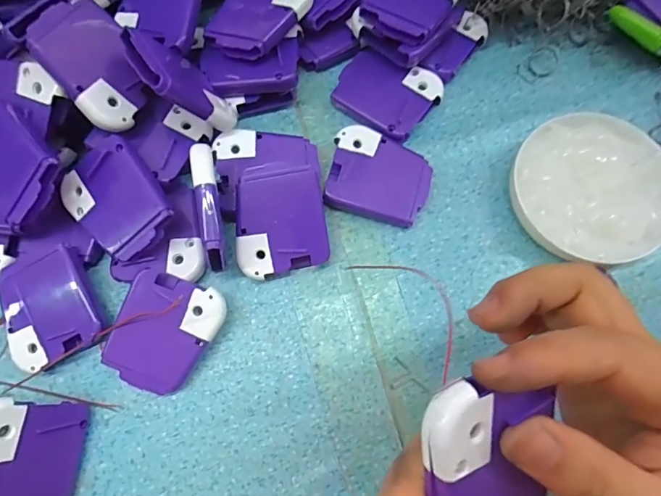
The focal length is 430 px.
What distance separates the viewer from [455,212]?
26.5 cm

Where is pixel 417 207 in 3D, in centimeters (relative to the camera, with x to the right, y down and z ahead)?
(5.2, -2.4, 25.8)

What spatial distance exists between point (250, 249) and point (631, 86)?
275 millimetres

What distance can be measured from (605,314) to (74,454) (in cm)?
25.6

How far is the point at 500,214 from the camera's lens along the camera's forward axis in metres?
0.27

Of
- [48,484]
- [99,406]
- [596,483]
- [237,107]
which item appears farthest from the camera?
[237,107]

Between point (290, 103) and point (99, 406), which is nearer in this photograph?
point (99, 406)

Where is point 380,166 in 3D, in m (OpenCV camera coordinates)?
(0.030, -0.049, 0.260)

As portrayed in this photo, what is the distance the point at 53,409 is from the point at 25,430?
0.056 feet

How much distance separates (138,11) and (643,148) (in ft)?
1.03

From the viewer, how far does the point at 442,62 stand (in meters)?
0.28

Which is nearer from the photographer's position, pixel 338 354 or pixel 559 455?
pixel 559 455

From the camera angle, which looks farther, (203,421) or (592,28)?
(592,28)

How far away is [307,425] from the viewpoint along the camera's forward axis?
9.20 inches

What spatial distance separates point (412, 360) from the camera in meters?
0.24

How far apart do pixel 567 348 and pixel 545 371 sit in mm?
11

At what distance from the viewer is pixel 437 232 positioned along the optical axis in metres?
0.26

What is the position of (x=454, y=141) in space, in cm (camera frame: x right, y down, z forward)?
(7.9, -6.8, 27.7)

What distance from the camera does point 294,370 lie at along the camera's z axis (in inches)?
9.50

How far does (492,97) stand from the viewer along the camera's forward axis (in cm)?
28.8

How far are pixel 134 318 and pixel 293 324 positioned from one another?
0.281 feet

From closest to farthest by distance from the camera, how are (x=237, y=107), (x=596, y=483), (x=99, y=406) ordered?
(x=596, y=483) < (x=99, y=406) < (x=237, y=107)

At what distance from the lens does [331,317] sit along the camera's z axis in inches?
9.78
